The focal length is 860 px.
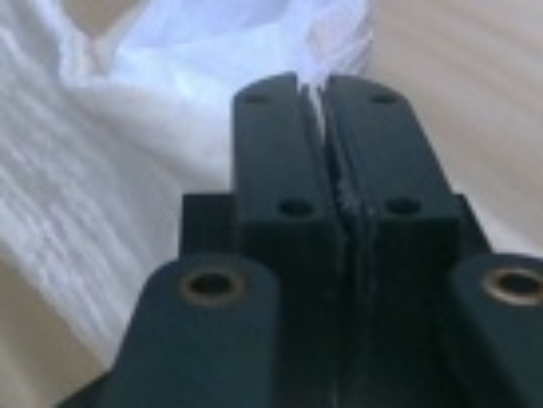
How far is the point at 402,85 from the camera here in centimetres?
34.1

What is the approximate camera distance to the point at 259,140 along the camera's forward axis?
0.291ft

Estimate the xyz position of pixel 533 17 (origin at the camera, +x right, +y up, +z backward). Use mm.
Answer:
(105, 75, -344)

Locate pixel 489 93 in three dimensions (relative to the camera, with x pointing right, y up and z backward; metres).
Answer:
(0.082, 0.043, -0.326)

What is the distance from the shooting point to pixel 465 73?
13.21 inches

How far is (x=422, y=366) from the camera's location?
8.0 cm

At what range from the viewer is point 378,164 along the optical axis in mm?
86

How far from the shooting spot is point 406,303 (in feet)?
0.258

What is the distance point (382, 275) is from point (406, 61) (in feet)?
0.925

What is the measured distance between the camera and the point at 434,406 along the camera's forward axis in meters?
0.081

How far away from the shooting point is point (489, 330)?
0.066 metres

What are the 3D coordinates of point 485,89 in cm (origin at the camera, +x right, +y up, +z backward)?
(8.1, 4.4, -32.8)

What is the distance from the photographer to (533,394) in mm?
59
